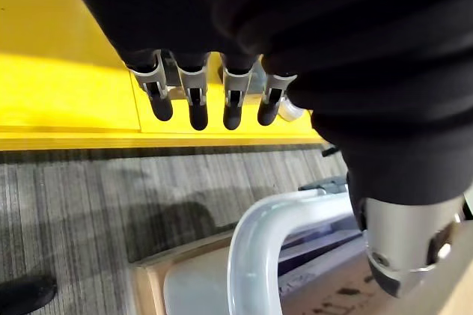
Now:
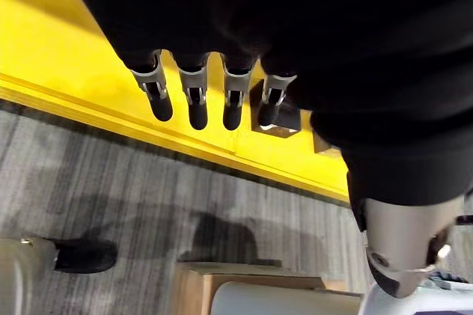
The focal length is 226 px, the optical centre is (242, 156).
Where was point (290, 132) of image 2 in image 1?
hidden
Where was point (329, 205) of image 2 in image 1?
[272, 153]
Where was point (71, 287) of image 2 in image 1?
out of view
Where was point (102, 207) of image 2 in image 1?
[18, 239]
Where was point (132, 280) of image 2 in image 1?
[84, 301]
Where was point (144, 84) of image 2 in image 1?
on the gripper
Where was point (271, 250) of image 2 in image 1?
[227, 215]
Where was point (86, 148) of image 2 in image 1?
out of view
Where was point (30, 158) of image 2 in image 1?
out of view
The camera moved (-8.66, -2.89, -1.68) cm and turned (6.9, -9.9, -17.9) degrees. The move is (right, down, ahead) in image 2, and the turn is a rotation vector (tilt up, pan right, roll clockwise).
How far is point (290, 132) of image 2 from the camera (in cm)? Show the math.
Same point in image 1: hidden, so can't triangulate
Depth ≈ 58.3 cm
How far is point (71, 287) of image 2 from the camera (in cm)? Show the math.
Same point in image 1: out of view, so can't triangulate
Depth ≈ 47.5 cm
